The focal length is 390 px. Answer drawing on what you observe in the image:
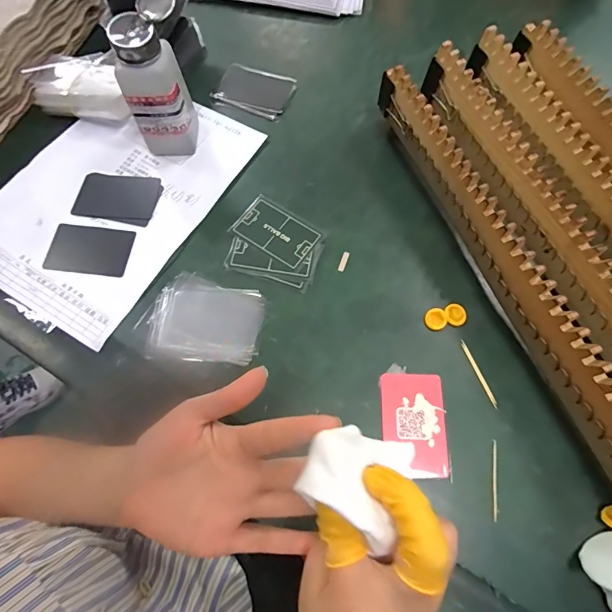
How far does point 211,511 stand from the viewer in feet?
0.76

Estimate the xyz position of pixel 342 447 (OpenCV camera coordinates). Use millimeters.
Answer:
(18, 70, 193)

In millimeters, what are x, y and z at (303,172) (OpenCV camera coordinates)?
(-2, -149, 438)

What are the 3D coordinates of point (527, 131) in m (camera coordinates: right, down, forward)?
(0.226, -0.177, 0.399)

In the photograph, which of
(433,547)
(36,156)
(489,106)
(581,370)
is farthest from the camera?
(36,156)

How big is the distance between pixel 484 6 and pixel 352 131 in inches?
12.06

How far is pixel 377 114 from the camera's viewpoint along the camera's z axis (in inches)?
18.34

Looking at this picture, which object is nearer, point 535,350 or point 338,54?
point 535,350

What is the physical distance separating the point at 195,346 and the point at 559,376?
31.3 centimetres

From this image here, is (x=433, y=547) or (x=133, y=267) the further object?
(x=133, y=267)

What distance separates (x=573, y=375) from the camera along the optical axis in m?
0.31

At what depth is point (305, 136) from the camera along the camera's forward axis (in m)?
0.46

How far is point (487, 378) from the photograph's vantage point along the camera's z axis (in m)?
0.35

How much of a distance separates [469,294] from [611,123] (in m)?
0.21

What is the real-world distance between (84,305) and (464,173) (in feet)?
1.24

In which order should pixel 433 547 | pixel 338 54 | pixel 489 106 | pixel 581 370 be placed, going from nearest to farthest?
pixel 433 547, pixel 581 370, pixel 489 106, pixel 338 54

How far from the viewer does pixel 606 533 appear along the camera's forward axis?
0.31m

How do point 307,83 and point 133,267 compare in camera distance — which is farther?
point 307,83

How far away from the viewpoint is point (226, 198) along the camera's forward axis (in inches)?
16.79

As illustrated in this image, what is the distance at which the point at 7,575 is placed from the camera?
0.22 meters

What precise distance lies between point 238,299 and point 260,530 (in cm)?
20.8

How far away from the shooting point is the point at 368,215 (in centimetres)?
41.5

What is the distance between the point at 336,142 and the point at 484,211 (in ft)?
0.65
